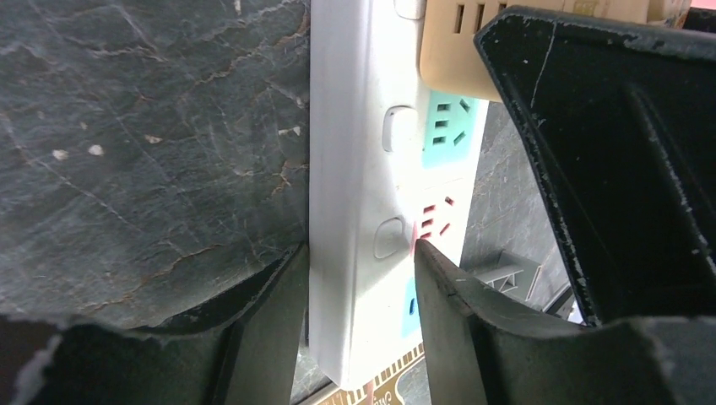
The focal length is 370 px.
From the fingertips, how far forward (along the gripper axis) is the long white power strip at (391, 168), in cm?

The long white power strip at (391, 168) is 1.0 cm ahead.

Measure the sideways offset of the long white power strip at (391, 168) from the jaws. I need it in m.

0.012 m right or so.

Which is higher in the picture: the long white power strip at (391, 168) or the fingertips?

The long white power strip at (391, 168) is higher in the picture.

